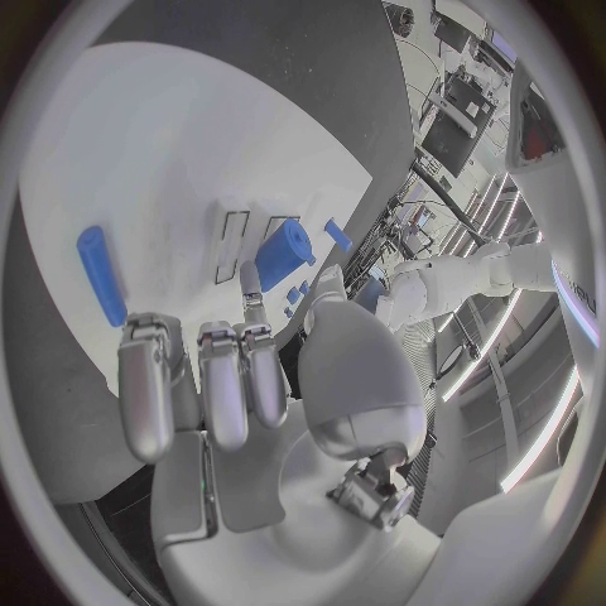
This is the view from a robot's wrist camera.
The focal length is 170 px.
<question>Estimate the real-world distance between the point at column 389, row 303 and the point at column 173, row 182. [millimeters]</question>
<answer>356 mm</answer>
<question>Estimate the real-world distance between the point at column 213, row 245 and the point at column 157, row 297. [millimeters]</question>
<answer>55 mm</answer>
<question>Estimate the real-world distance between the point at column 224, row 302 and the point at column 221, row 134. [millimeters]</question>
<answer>135 mm</answer>
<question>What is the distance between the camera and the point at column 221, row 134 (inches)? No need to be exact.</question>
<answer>3 in</answer>
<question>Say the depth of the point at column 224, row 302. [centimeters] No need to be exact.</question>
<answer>18 cm</answer>
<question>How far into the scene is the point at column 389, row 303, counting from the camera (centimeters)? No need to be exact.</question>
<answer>31 cm</answer>
